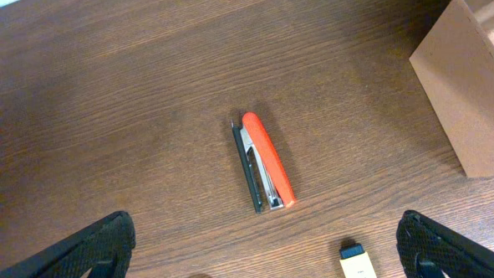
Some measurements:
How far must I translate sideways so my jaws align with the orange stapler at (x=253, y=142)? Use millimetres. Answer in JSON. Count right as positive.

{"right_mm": -14}

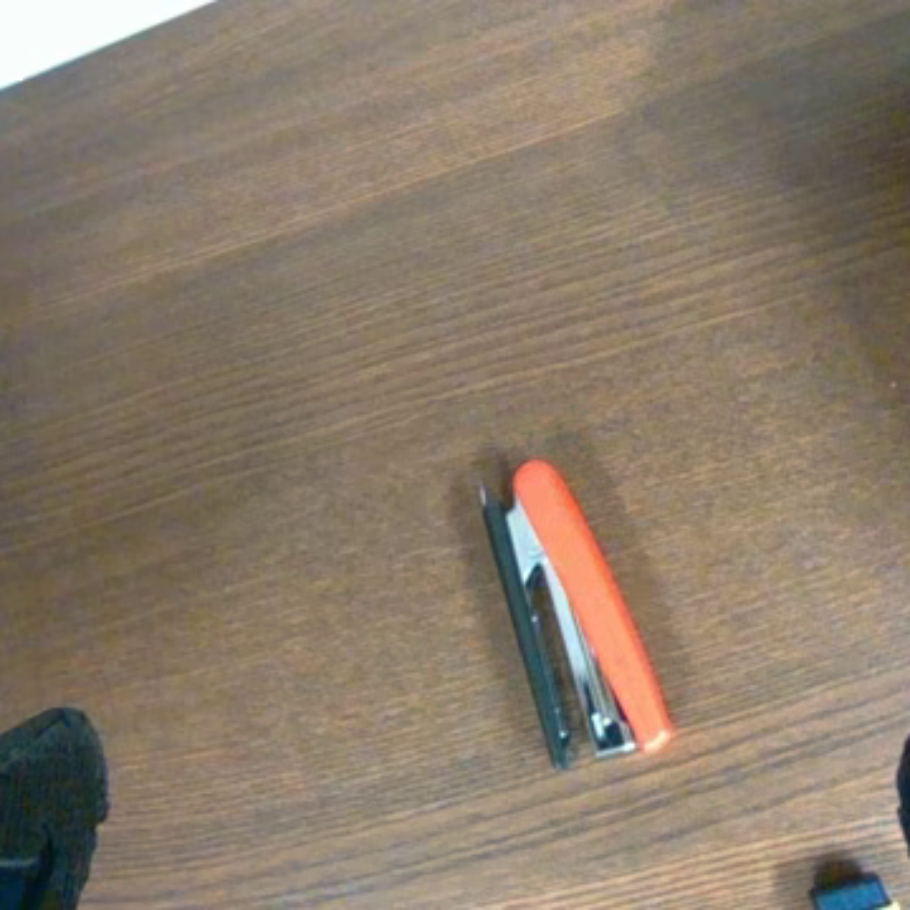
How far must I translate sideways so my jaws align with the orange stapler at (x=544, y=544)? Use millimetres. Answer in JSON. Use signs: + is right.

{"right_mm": 12}

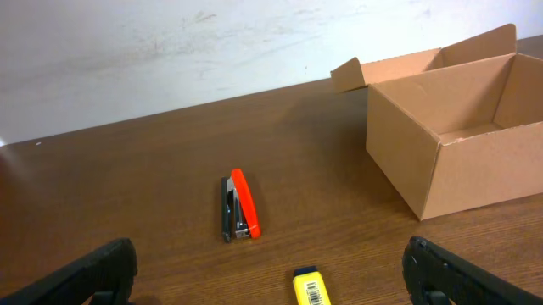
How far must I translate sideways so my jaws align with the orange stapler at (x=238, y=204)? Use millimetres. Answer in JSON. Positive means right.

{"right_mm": -38}

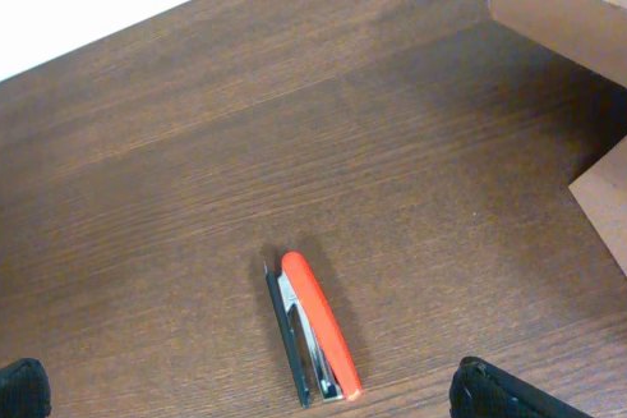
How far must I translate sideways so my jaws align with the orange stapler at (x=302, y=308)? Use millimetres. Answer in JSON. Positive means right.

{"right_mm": 33}

